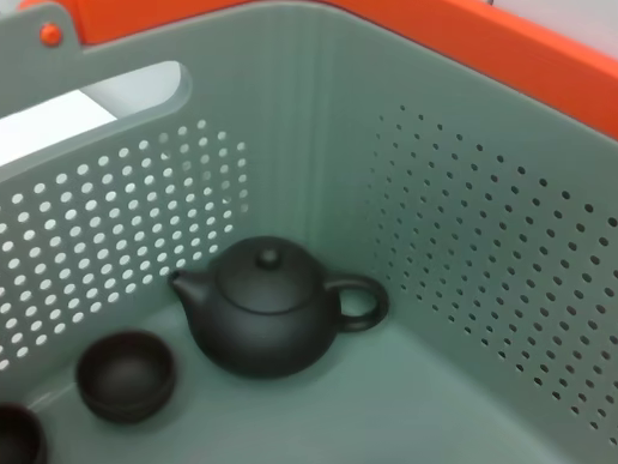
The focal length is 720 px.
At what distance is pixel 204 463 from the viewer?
35.3 cm

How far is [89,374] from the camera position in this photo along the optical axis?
372mm

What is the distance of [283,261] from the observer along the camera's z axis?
15.17 inches

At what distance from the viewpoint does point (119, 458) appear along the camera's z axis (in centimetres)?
35.2

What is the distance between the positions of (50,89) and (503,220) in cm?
20.0

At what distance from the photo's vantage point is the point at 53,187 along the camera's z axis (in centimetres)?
31.3

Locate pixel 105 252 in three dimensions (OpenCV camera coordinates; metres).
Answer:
(-0.100, 0.010, 0.357)

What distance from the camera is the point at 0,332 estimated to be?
1.108 feet

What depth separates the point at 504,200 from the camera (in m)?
0.322

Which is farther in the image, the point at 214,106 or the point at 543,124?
the point at 214,106

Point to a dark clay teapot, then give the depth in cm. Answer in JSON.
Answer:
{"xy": [265, 306], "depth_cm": 36.9}

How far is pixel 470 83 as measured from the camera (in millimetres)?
304

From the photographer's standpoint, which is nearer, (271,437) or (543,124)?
(543,124)

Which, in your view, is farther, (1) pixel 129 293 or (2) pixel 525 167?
(1) pixel 129 293

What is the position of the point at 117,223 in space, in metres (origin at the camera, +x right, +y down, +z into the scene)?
(-0.093, -0.004, 0.351)

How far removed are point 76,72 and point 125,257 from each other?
109 millimetres

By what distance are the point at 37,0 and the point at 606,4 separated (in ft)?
0.684

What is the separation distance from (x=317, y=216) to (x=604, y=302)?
175 millimetres
